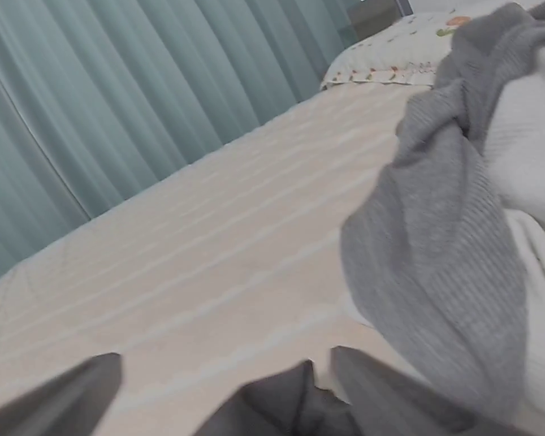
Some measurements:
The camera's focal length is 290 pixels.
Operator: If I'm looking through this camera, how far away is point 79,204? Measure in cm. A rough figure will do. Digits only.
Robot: 130
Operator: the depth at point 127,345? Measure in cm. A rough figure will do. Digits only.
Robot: 26
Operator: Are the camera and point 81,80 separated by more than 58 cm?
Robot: Yes
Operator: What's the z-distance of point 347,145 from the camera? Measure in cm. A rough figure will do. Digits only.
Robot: 47
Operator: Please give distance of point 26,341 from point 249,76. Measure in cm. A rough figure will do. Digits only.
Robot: 128
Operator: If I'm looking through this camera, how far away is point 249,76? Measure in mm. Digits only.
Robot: 1253
